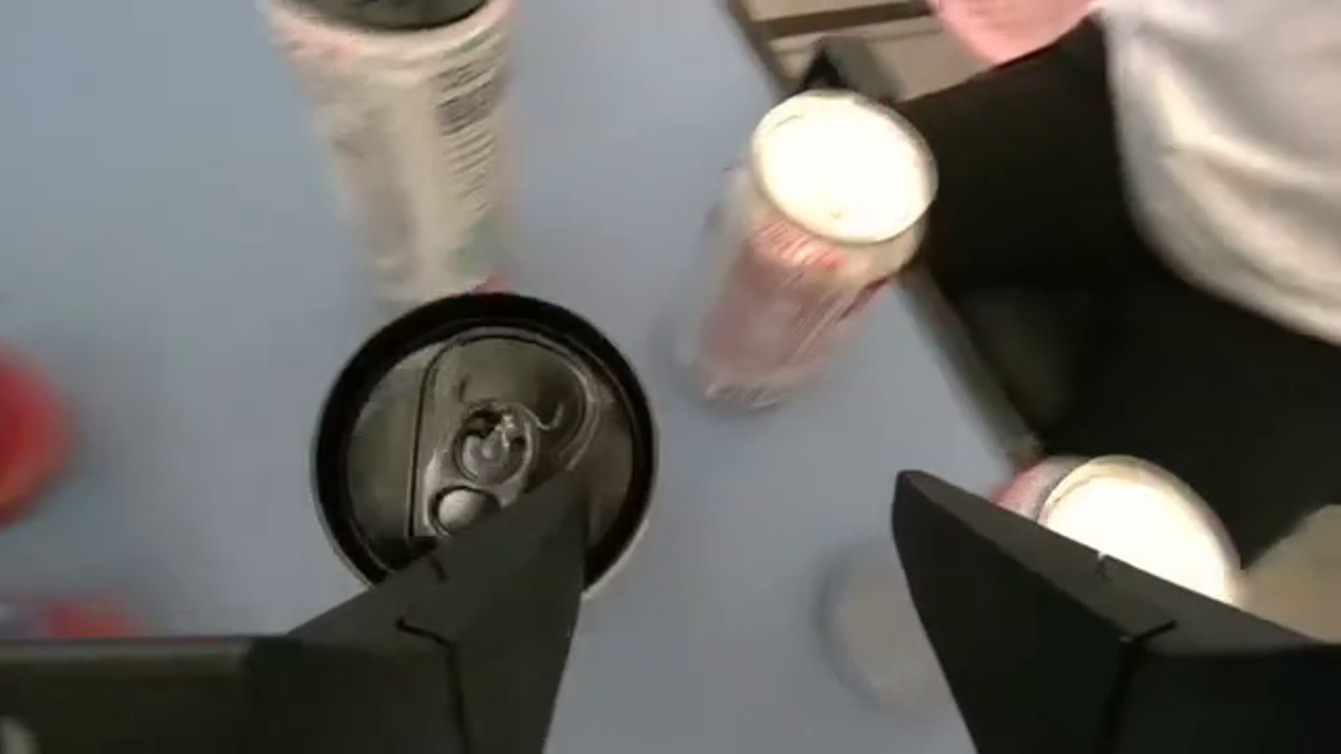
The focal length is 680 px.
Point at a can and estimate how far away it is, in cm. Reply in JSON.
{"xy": [830, 189], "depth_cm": 20.1}
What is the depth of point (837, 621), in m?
0.26
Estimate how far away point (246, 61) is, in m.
0.32
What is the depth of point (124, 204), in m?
0.27
